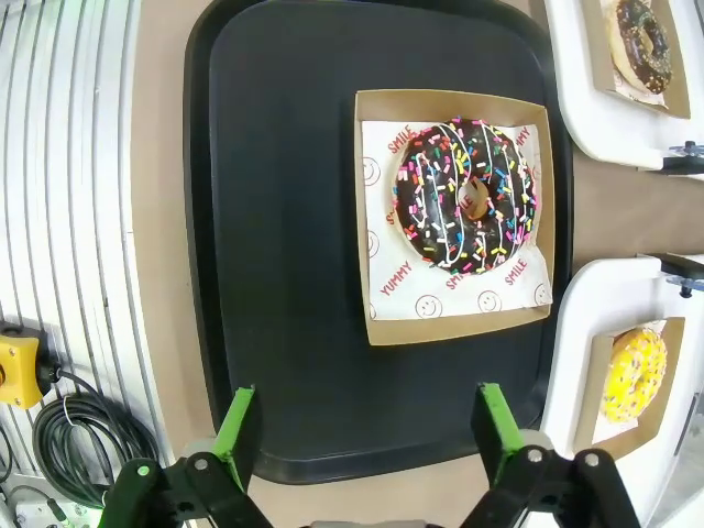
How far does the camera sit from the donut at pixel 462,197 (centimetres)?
It's about 22.0 centimetres away.
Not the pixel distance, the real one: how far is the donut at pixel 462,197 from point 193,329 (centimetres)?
Around 17.7 centimetres.
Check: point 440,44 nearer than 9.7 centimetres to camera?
no
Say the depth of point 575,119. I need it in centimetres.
It's about 23.7 centimetres away.
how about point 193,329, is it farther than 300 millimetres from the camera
no
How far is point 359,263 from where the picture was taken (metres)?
Approximately 0.229 metres.
